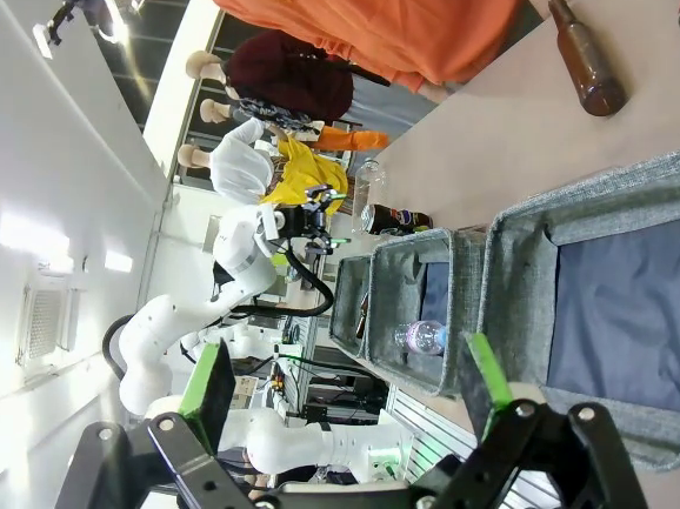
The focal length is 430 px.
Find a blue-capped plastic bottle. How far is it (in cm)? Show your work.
Location: (422, 337)
Edges: (420, 321), (420, 353)
Size in pixels = 353 - 321 = 32 px
Physical size: about 5.1 cm
Distance from the camera = focal length * physical size / size in pixels = 430 * 5.1 / 32 = 68.5 cm
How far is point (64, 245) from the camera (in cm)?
279.0
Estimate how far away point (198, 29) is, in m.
5.124
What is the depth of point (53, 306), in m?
2.687
